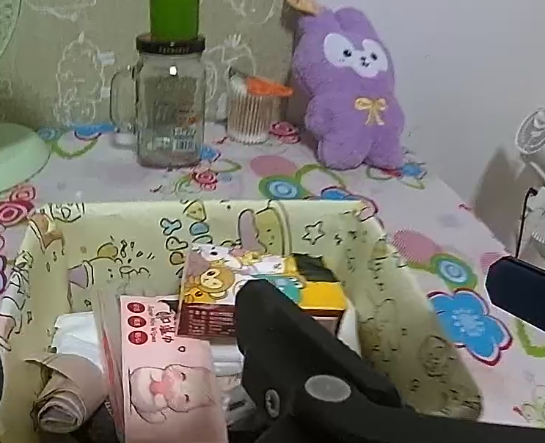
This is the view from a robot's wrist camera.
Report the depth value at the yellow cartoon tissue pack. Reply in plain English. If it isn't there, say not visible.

19.2cm from the camera.

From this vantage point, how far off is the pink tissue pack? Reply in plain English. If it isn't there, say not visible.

The pink tissue pack sits about 17.2cm away.

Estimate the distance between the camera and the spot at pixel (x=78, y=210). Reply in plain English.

Estimated at 22.2cm.

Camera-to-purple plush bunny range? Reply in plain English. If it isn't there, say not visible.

It's about 50.9cm away.

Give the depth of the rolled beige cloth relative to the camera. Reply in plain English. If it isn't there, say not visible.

15.7cm from the camera.

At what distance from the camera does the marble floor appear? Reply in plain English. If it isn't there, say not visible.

not visible

